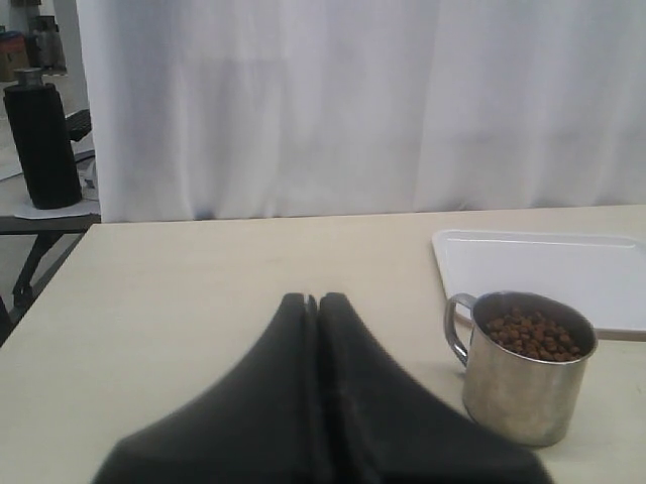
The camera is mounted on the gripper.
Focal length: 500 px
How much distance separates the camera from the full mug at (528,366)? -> approximately 32.0 cm
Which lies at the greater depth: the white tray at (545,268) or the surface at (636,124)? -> the surface at (636,124)
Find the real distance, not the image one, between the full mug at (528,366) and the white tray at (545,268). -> approximately 28.5 cm
